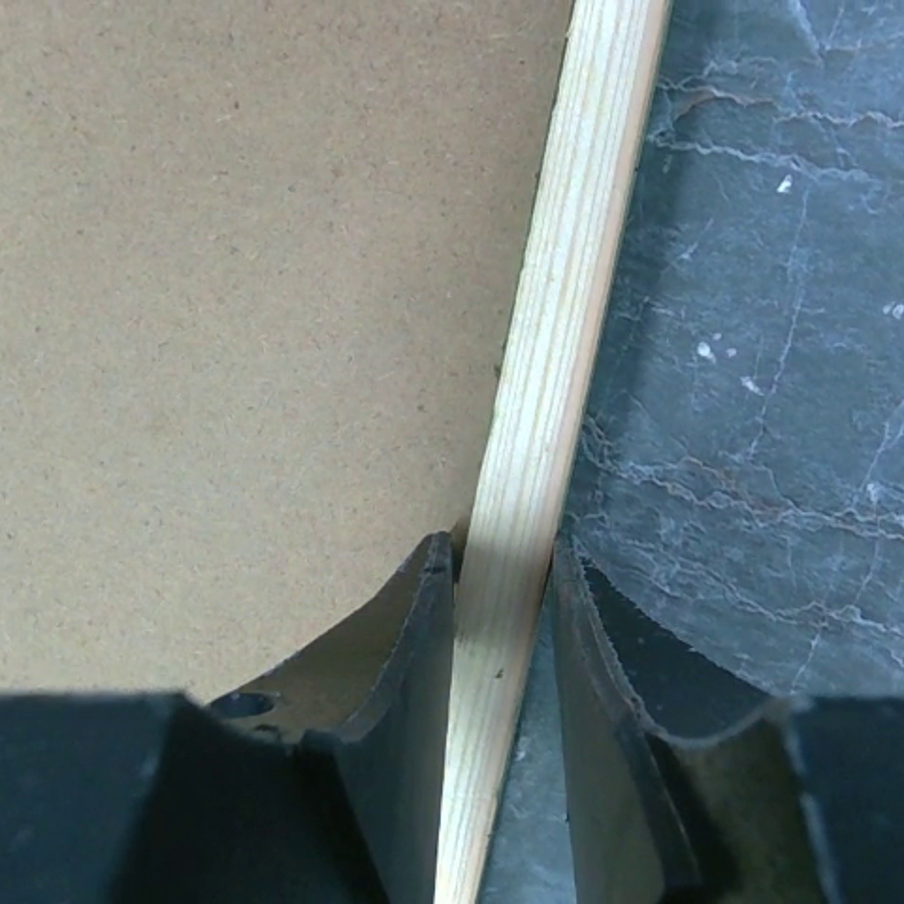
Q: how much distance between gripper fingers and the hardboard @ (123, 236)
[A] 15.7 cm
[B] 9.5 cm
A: [B]
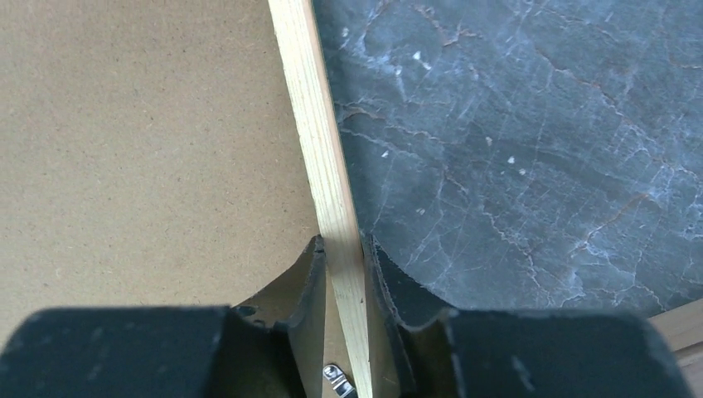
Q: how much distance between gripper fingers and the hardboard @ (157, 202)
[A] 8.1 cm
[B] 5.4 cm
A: [A]
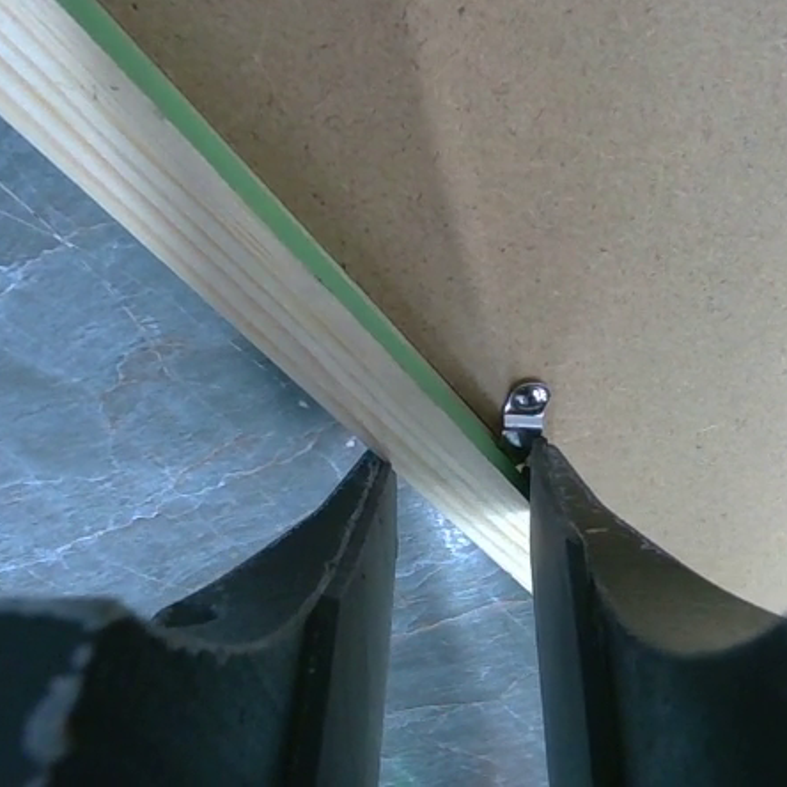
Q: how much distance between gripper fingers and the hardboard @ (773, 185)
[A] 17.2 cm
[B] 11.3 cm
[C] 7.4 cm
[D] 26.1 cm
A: [C]
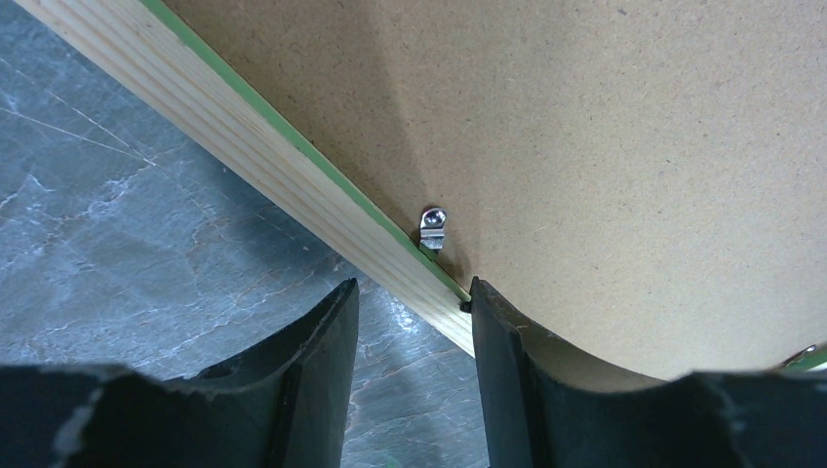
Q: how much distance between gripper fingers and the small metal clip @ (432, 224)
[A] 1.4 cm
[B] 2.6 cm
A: [B]
